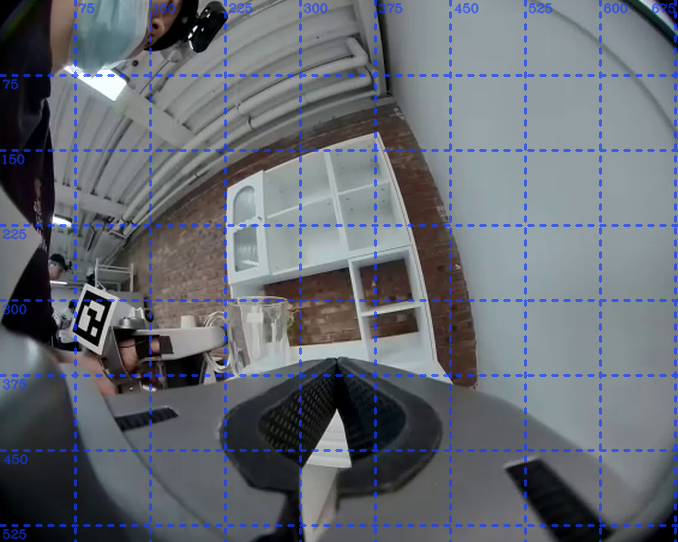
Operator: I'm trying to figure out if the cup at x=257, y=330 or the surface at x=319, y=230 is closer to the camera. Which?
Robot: That's the cup at x=257, y=330.
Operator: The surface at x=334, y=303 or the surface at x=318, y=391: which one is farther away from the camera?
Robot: The surface at x=334, y=303, I'd say.
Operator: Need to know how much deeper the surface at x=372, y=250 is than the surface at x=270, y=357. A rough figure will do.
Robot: The surface at x=372, y=250 sits 609 mm further back.
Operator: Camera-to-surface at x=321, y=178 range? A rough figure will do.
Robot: Maybe 1138 mm.
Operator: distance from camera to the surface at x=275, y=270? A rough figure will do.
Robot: The depth is 961 mm.
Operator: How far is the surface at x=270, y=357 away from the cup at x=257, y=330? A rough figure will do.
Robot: roughly 37 mm
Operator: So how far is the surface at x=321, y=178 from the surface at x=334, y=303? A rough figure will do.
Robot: Looks like 843 mm.
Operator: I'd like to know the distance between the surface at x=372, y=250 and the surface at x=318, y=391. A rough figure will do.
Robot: Roughly 747 mm in a straight line.
